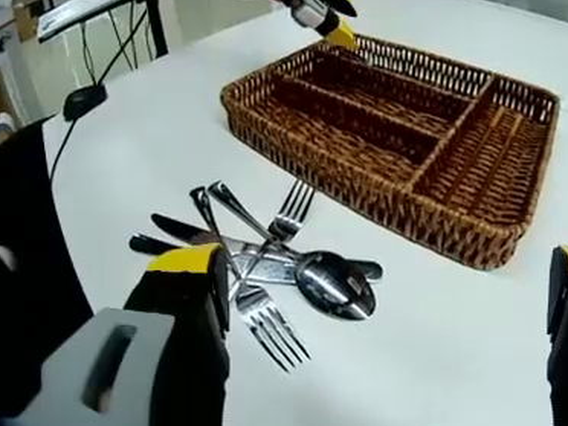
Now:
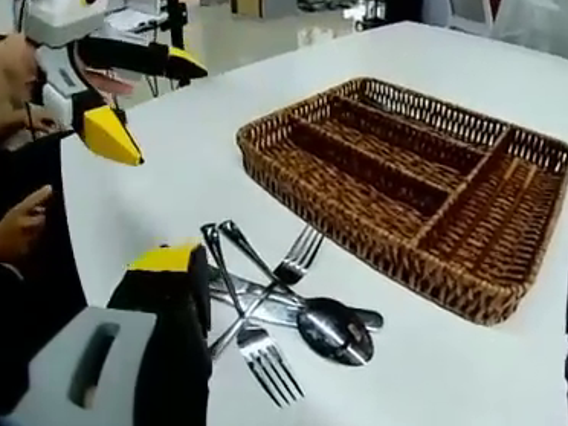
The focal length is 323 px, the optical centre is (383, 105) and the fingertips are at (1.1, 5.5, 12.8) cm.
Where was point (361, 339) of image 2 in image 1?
[361, 292]
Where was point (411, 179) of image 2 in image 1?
[399, 126]
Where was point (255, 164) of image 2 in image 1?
[241, 121]
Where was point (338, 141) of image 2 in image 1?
[323, 93]
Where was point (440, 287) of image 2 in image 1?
[437, 233]
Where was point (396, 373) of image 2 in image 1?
[397, 325]
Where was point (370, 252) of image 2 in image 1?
[364, 202]
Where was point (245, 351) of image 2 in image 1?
[245, 316]
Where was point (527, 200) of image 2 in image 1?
[515, 147]
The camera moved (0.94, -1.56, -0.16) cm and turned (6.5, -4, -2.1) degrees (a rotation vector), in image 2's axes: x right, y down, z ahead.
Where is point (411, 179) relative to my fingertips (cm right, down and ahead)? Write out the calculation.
Match in image 1: (399, 126)
Lens distortion: too large to triangulate
Depth by eye ≈ 31.9 cm
Right of the camera = (x − centre x) × depth ÷ focal length = (411 − 383) × 31.9 ÷ 323 = 2.8 cm
Down from the camera = (y − centre y) × depth ÷ focal length = (179 − 105) × 31.9 ÷ 323 = 7.3 cm
From the fingertips = (right, down, depth) − fingertips = (2.8, 7.3, 31.9) − (1.1, 5.5, 12.8) = (1.7, 1.8, 19.1) cm
Would the fingertips close on that exact spot? no
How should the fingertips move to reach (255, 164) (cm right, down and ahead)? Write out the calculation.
Match in image 1: (241, 121)
Lens distortion: too large to triangulate
Depth by eye ≈ 34.3 cm
Right of the camera ≈ -14.5 cm
Down from the camera ≈ 6.6 cm
From the fingertips = (right, down, depth) − fingertips = (-14.5, 6.6, 34.3) − (1.1, 5.5, 12.8) = (-15.6, 1.1, 21.5) cm
Would the fingertips close on that exact spot? no
